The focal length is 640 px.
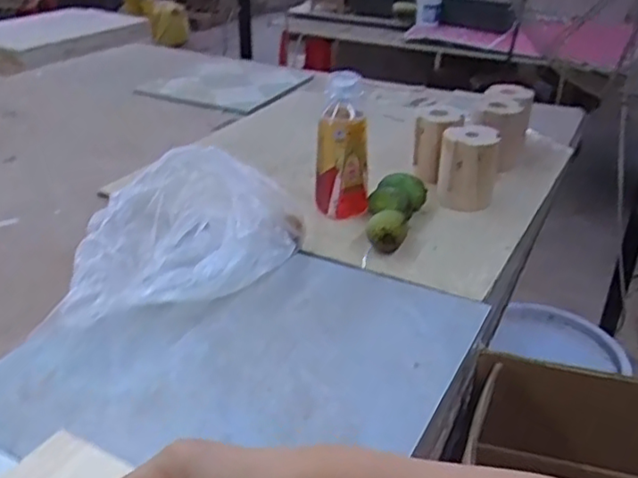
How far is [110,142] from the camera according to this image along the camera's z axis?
3.830 feet

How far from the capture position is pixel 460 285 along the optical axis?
0.795m

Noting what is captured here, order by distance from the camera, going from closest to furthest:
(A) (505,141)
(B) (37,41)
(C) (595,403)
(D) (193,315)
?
(C) (595,403) < (D) (193,315) < (A) (505,141) < (B) (37,41)

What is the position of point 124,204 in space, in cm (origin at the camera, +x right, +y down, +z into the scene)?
(-21.0, -3.7, 69.3)

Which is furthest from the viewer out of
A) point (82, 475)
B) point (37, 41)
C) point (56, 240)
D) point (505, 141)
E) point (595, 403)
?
point (37, 41)

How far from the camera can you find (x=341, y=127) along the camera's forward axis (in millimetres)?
820

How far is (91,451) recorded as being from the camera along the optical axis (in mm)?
476

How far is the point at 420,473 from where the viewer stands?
0.338m

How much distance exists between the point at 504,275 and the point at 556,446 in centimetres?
21.5

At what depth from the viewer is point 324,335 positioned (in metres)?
0.672

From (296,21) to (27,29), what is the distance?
871mm

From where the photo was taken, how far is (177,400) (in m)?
0.579

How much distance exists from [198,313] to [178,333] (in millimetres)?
35

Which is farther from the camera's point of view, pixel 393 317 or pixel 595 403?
pixel 393 317

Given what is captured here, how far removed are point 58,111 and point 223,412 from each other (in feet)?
3.008

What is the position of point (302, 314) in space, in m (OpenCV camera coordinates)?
(-0.018, 0.081, 0.691)

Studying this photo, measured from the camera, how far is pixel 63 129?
1.198 metres

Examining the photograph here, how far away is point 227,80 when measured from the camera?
1.377 m

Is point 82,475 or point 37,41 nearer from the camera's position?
point 82,475

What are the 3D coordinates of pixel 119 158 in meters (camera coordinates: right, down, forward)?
(-0.346, -0.140, 1.109)

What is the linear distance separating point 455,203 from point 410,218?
0.387ft

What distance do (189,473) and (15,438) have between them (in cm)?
28.3
